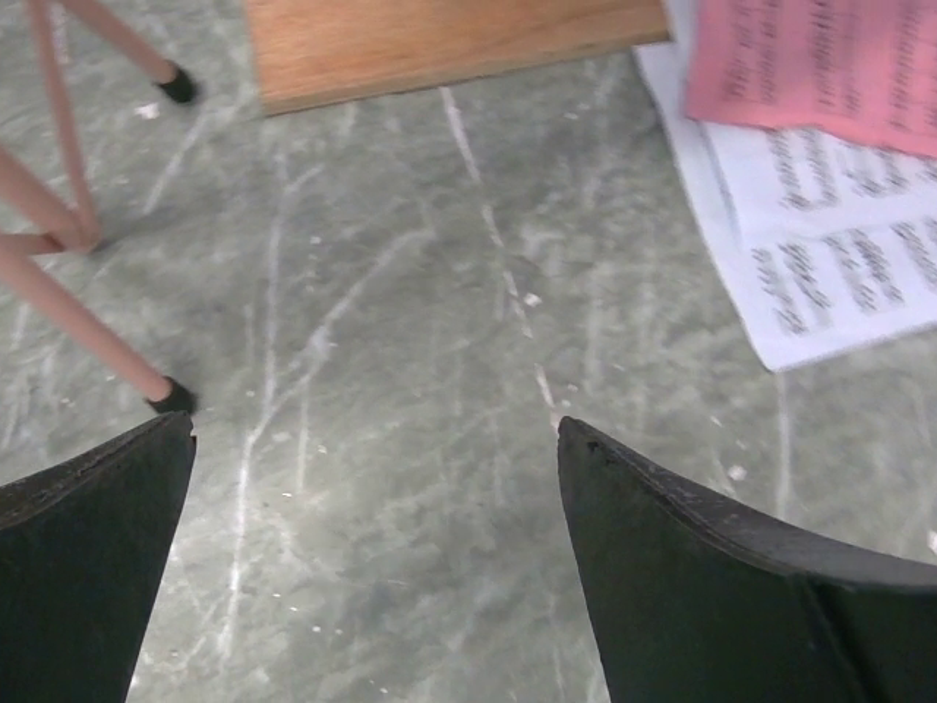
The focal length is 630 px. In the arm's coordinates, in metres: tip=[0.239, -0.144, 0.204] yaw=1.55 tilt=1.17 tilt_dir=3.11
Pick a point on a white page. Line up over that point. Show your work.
White page: pixel (841, 289)
Spot straight below the gripper: (375, 490)
Offset right in the image ≈ 0.261 m
Offset up in the image ≈ 0.113 m
Image right, in the arm's axes = (cos(yaw), sin(yaw)) = (cos(1.55), sin(1.55)) = (0.021, 1.000)
Image up, in the arm's axes = (-sin(yaw), cos(yaw)) = (-1.000, 0.021)
Move = offset right × image right + offset up × image up = 0.261 × (0.021, 1.000) + 0.113 × (-1.000, 0.021) = (-0.108, 0.263) m
New position = tip + move = (0.239, -0.144) + (-0.108, 0.263) = (0.131, 0.119) m
Length of the move = √((-0.108)² + 0.263²) = 0.284 m
Lined up before the move (within 0.02 m)? 0.284 ≥ 0.02, so no
